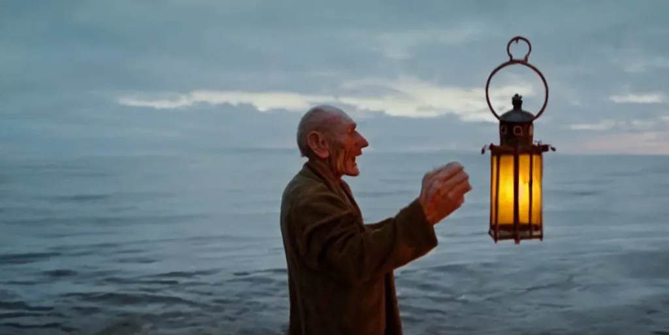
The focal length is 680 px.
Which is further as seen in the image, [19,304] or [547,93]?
[19,304]

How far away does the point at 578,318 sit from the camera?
17.3 ft

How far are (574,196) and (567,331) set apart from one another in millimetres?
10511

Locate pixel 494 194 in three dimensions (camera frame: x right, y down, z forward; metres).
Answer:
(0.52, 0.09, 2.24)

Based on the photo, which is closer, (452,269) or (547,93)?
(547,93)

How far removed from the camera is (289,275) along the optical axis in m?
1.97

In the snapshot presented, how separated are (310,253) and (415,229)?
27cm

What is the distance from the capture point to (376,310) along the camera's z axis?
1.79m

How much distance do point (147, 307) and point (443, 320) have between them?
95.2 inches

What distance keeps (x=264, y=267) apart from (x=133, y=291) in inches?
56.9

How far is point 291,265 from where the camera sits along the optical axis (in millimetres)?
1861

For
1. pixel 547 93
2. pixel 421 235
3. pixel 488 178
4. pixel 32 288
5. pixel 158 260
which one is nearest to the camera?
pixel 421 235

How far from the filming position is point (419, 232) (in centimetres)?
160

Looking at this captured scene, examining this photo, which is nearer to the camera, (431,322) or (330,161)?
(330,161)

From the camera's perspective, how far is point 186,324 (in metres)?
5.21

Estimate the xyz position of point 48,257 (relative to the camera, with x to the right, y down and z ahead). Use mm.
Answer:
(-3313, 1039, 7906)

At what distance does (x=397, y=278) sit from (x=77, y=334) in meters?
2.98

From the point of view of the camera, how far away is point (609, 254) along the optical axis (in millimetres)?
7668

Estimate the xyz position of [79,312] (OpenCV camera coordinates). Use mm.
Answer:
(-2069, 1173, 5543)

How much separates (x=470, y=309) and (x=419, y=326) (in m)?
0.61

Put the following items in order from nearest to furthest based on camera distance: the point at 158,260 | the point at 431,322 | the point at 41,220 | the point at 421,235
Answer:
the point at 421,235 < the point at 431,322 < the point at 158,260 < the point at 41,220

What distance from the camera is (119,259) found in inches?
306

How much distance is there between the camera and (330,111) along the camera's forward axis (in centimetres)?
182
